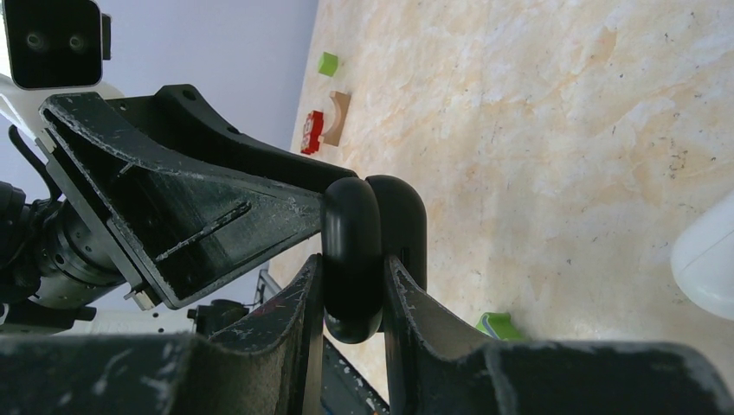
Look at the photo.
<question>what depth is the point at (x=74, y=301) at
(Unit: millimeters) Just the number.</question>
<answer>225</answer>
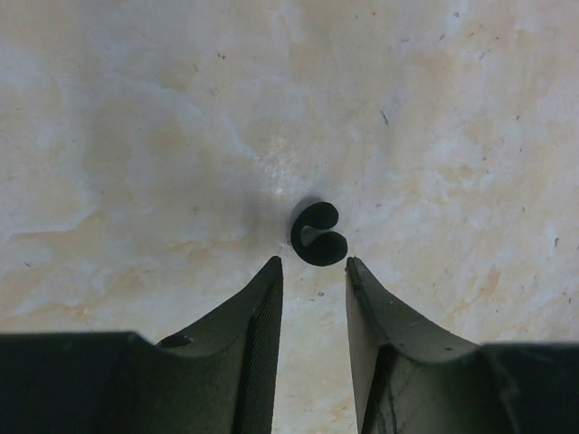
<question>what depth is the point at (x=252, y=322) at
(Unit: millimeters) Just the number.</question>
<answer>86</answer>
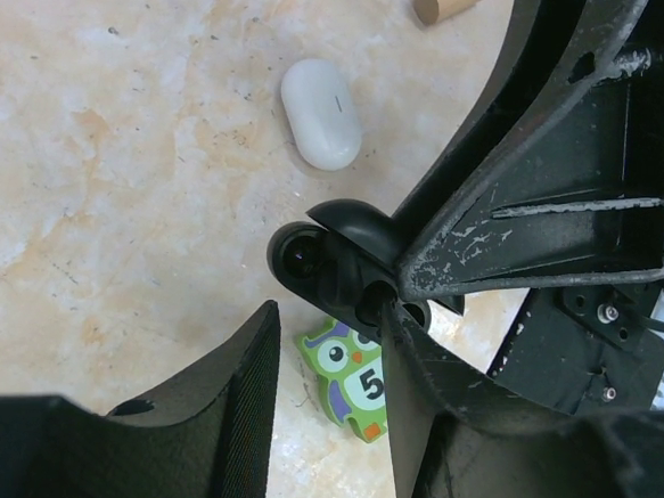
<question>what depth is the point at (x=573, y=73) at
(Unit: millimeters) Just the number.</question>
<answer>135</answer>
